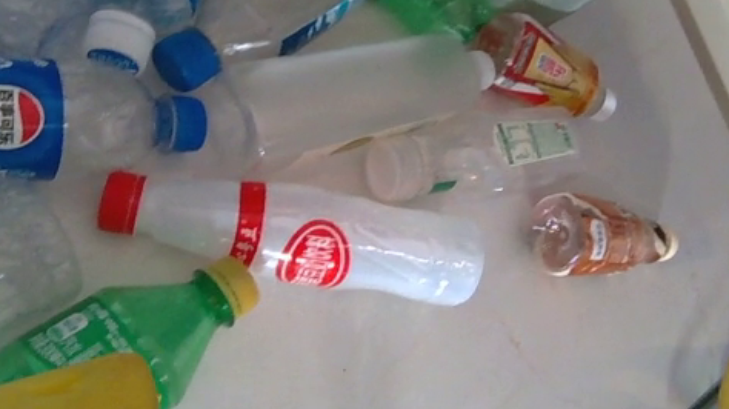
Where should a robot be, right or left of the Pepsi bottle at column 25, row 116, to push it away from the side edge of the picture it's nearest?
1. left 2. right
1
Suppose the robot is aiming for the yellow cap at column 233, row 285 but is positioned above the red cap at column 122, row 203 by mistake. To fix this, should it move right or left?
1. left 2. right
2
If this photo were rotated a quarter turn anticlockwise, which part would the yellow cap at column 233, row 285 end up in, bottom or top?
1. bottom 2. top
1
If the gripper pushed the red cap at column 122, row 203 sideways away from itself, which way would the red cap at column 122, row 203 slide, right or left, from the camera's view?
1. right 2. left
2
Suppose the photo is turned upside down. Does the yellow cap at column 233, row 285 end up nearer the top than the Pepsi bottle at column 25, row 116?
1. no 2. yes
2
